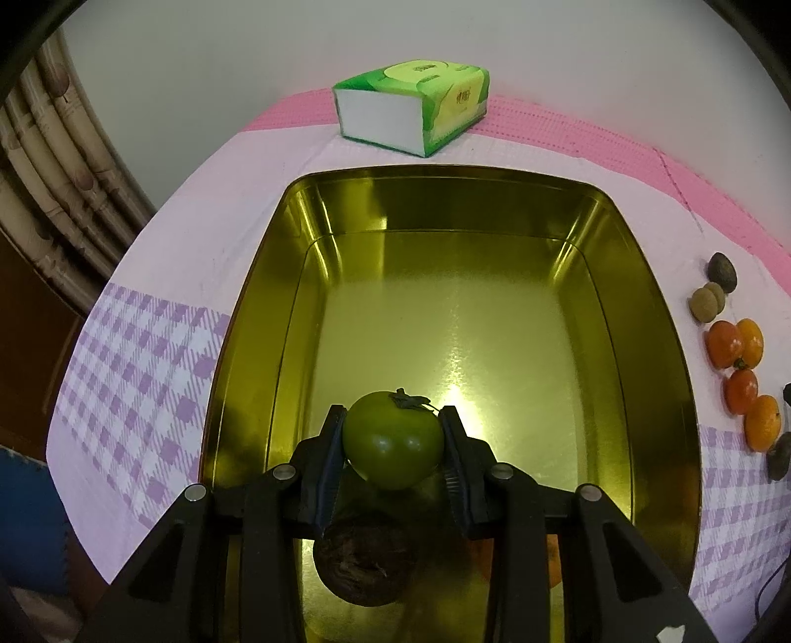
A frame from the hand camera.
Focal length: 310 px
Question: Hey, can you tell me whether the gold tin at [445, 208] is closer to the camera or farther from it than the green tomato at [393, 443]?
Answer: farther

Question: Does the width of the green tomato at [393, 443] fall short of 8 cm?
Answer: yes

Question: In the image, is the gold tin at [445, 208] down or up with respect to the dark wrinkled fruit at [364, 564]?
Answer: up

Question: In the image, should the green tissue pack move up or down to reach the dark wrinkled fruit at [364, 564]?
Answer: down

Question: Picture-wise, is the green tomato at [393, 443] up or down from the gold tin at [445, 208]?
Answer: down

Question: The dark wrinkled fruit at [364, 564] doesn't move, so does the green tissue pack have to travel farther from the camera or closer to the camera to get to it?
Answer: closer

